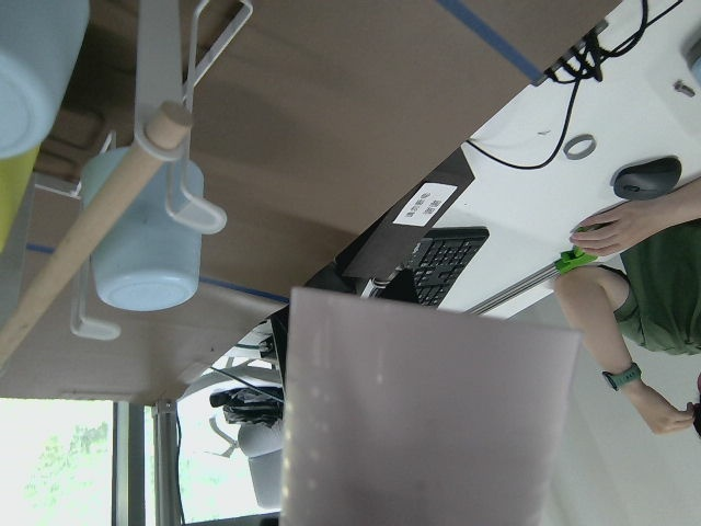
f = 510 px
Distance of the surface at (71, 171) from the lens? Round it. Estimated at 42 cm.
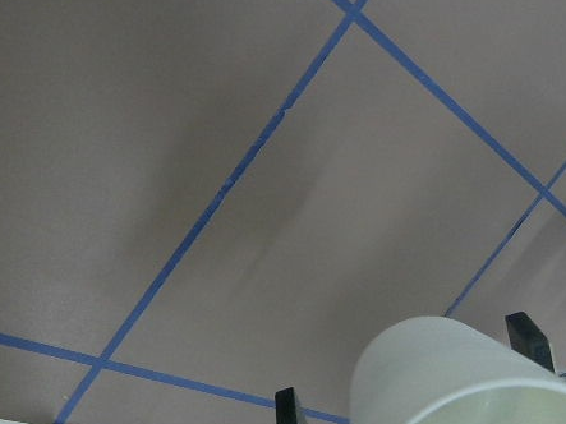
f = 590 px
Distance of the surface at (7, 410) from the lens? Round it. Estimated at 55 cm.
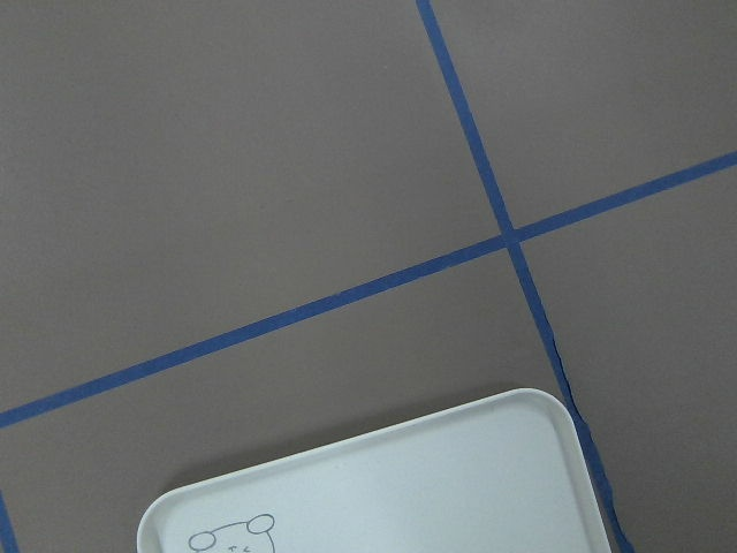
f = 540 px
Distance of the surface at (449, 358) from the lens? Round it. Estimated at 39 cm.
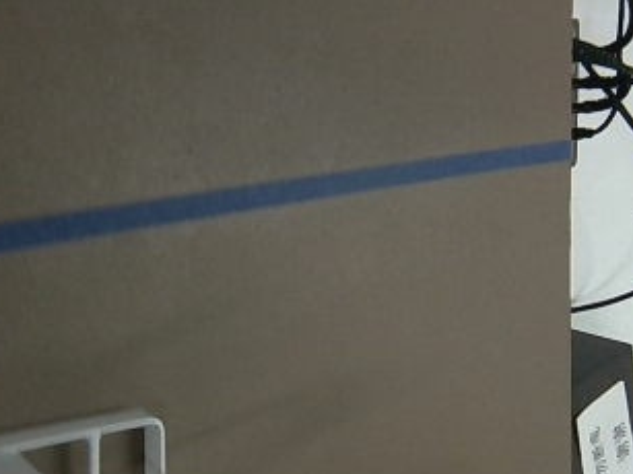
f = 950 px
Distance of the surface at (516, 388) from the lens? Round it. Estimated at 48 cm.
